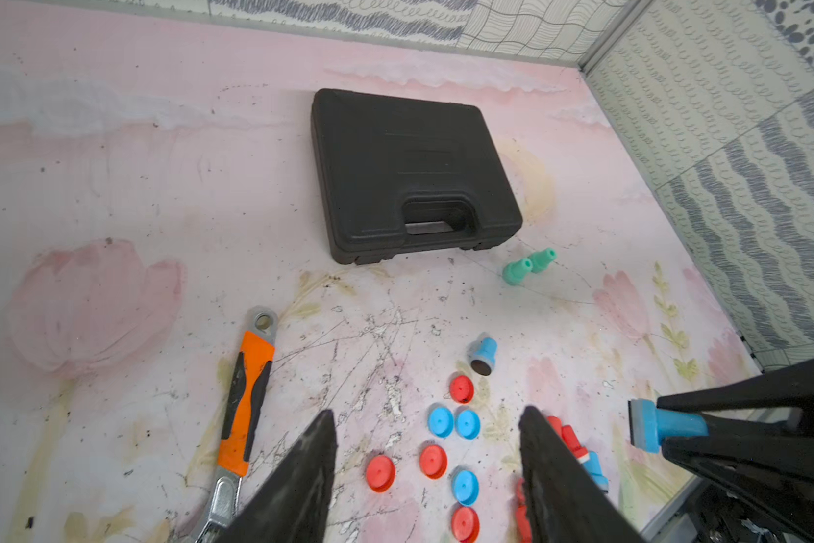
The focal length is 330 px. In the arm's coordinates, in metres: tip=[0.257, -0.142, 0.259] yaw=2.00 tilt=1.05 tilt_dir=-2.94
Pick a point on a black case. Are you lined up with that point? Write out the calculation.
Black case: pixel (407, 159)
Where the gripper would land if it went straight down: (326, 443)
Gap right in the picture ≈ 0.040 m
Gap up in the picture ≈ 0.260 m
Picture right, in the arm's axes = (cos(yaw), sin(yaw)) = (cos(2.00), sin(2.00)) = (-0.416, 0.909)
Picture up, in the arm's axes = (-sin(yaw), cos(yaw)) = (-0.909, -0.416)
Move = gap right × picture right + gap up × picture up = 0.040 × (-0.416, 0.909) + 0.260 × (-0.909, -0.416) = (-0.253, -0.072) m
Goal = tip + move = (0.257, -0.142) + (-0.253, -0.072) = (0.004, -0.214) m
Length of the move = √((-0.253)² + (-0.072)²) = 0.263 m
Lined up (within 0.02 m)? 0.263 ≥ 0.02, so no
